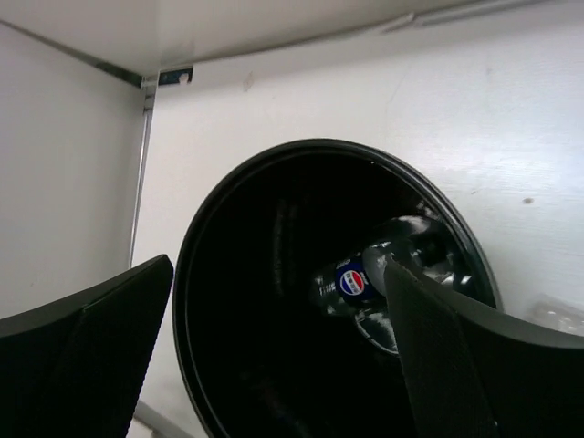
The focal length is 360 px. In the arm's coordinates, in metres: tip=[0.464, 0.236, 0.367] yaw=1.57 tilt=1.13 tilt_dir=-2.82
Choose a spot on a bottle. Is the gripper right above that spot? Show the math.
Bottle: pixel (348, 289)
Going straight down, the gripper lands at: (446, 271)
Gap right in the image ≈ -0.070 m
Gap up in the image ≈ -0.019 m
Image right, in the arm's axes = (cos(yaw), sin(yaw)) = (cos(1.57), sin(1.57)) = (0.001, 1.000)
Image up, in the arm's axes = (-sin(yaw), cos(yaw)) = (-1.000, 0.001)
Move = gap right · image right + gap up · image up = -0.070 · (0.001, 1.000) + (-0.019) · (-1.000, 0.001) = (0.019, -0.070) m
Target = tip + move = (0.464, 0.236) + (0.019, -0.070) = (0.483, 0.166) m
Length of the move = √(0.019² + (-0.070)²) = 0.073 m
Lined up (within 0.02 m)? 0.073 ≥ 0.02, so no
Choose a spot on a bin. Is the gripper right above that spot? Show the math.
Bin: pixel (272, 369)
Going straight down, the gripper lands at: (446, 271)
Gap right in the image ≈ -0.126 m
Gap up in the image ≈ -0.094 m
Image right, in the arm's axes = (cos(yaw), sin(yaw)) = (cos(1.57), sin(1.57)) = (0.001, 1.000)
Image up, in the arm's axes = (-sin(yaw), cos(yaw)) = (-1.000, 0.001)
Move = gap right · image right + gap up · image up = -0.126 · (0.001, 1.000) + (-0.094) · (-1.000, 0.001) = (0.094, -0.126) m
Target = tip + move = (0.464, 0.236) + (0.094, -0.126) = (0.558, 0.110) m
Length of the move = √(0.094² + (-0.126)²) = 0.157 m
Lined up (within 0.02 m)? 0.157 ≥ 0.02, so no
